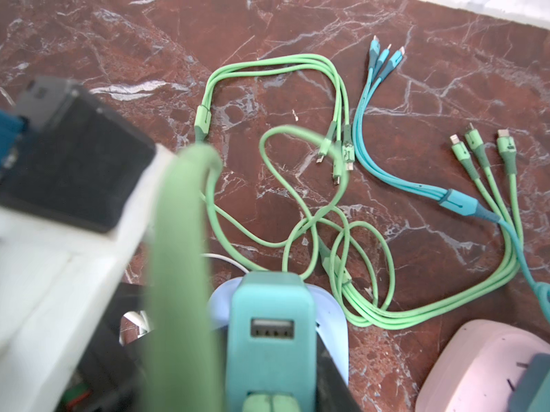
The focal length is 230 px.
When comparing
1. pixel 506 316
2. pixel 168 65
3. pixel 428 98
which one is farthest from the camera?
pixel 168 65

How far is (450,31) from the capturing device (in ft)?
0.776

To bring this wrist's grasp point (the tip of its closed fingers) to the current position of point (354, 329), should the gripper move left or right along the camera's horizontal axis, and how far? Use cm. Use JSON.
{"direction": "right", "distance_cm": 6.6}

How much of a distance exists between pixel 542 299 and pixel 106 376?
0.261 meters

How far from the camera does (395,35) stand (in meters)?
0.238

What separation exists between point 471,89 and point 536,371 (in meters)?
0.210

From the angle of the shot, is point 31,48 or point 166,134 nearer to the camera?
point 166,134

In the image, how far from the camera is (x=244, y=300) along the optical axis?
0.067m

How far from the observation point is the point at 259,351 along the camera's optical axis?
0.065 meters

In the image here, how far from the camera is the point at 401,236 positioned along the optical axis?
197 mm

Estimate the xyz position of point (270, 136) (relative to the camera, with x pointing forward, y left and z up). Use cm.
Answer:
(22.1, 0.5, 6.1)

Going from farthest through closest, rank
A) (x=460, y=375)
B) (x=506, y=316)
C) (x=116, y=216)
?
(x=506, y=316), (x=460, y=375), (x=116, y=216)

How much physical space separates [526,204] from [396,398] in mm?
180

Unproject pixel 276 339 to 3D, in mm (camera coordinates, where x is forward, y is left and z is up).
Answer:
(66, 0, -35)

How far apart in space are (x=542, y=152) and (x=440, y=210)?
0.330ft

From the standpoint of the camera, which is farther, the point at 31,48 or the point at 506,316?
the point at 31,48

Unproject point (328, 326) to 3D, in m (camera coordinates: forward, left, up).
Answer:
(0.154, -0.035, -0.074)

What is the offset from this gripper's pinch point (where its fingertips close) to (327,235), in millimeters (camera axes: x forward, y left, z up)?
(104, -48, 27)

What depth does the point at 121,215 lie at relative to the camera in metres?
0.065

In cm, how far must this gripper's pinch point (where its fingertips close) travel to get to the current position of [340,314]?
8.0

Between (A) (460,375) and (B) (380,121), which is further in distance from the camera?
(B) (380,121)

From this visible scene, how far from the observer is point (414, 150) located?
0.696 ft

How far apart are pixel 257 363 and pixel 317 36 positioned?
0.902 ft

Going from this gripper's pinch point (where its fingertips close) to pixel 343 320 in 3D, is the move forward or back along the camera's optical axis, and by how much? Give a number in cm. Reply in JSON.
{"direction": "forward", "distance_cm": 6.1}

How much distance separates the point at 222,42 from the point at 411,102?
0.650ft

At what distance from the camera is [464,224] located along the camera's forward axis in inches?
7.76

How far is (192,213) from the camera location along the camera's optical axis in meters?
0.064
